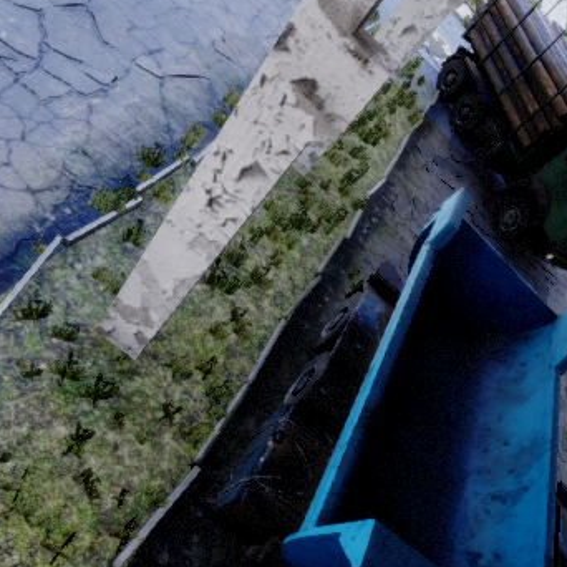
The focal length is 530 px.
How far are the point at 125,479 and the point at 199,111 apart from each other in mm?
7131

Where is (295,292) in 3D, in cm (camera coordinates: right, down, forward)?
(27, 22, 956)

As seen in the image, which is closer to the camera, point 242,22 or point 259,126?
point 259,126

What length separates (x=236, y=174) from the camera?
4.97 metres

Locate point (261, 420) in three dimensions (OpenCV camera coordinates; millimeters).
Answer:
(-302, 2031, 7670)

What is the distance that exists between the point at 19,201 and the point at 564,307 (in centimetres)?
1503

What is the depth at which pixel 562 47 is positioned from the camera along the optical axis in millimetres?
17123

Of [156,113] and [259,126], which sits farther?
[156,113]

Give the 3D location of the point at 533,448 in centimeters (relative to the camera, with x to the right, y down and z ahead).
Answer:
(325, 215, 631)

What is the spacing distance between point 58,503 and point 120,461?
2.55 ft

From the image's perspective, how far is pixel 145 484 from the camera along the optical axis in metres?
6.32

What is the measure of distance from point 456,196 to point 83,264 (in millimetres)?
5222

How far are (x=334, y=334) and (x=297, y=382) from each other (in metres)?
0.94

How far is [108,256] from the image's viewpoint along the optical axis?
7.92m

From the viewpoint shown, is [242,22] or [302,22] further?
[242,22]

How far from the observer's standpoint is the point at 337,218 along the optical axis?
1101 cm

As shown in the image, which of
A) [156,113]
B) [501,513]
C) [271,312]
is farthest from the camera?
[156,113]

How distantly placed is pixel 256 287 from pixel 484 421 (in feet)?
14.1

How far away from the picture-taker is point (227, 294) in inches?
341

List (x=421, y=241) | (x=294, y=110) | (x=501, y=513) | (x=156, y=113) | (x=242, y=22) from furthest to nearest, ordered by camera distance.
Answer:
(x=242, y=22) → (x=156, y=113) → (x=421, y=241) → (x=501, y=513) → (x=294, y=110)

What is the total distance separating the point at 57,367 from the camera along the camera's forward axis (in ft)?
21.1

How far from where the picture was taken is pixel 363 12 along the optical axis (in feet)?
12.6

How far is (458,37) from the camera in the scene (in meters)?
24.1
